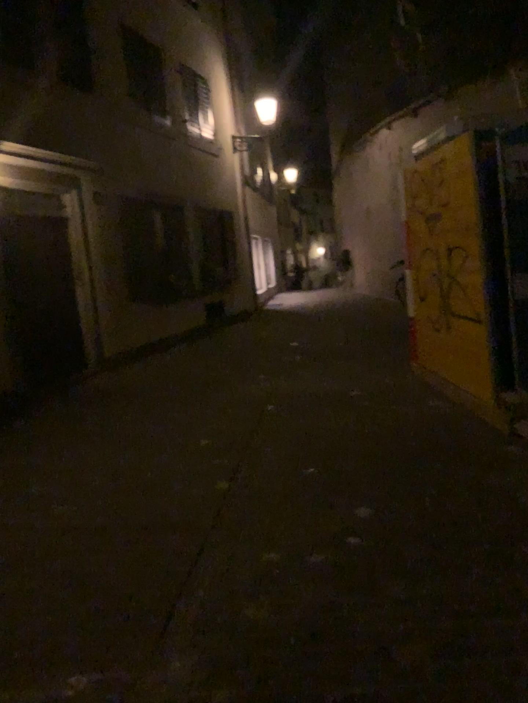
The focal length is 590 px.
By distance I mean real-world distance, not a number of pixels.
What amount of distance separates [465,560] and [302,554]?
30.2 inches

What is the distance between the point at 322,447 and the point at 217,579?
1.89 meters

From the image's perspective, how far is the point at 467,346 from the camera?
16.1 feet

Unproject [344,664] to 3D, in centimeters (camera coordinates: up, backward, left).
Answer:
(-115, -213, -29)

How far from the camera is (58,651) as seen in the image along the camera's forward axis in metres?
2.41

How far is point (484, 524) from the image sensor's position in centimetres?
300

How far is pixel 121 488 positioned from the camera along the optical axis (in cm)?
406

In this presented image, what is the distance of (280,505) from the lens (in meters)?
3.58

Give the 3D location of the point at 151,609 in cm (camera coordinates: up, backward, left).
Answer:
(-119, -264, 50)

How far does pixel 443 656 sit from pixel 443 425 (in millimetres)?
2697

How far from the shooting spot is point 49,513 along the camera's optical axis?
147 inches

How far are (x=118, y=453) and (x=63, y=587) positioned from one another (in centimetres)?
198

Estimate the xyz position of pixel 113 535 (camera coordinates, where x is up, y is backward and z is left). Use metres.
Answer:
(-1.10, -3.38, 0.86)

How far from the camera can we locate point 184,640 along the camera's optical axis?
2.40m

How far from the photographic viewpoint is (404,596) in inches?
98.4

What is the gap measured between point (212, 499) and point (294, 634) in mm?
1512

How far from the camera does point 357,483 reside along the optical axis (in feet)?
12.4
